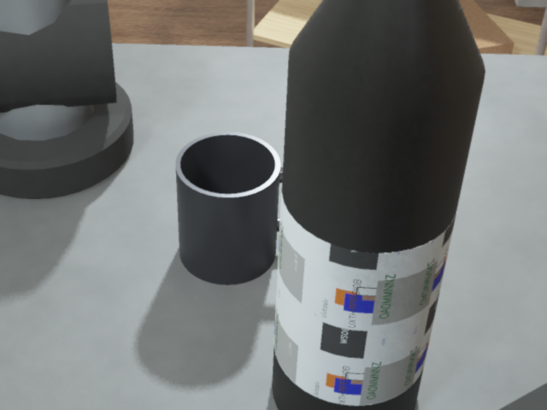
**Question:** In terms of depth, which comes first from the camera: the mug at [227, 221] or the spot at [167, 21]? Answer in a sentence.
**Answer:** Pretty sure it's the mug at [227, 221].

**Question:** What's the distance from my viewpoint to the spot at [259, 356]? Tell me briefly.
**Answer:** Depth: 23.6 inches.

**Question:** More than 30 inches between the camera and the spot at [297, 332]?
**Answer:** No

**Question:** Report the depth value at the spot at [134, 51]. Tell me briefly.
**Answer:** Depth: 33.8 inches.

**Question:** From where this photo was taken, how far away is the spot at [405, 78]? Answer in a sentence.
**Answer:** I'd estimate 15.5 inches.

**Question:** Range to the spot at [460, 48]? Tell me briefly.
**Answer:** Roughly 15.9 inches.

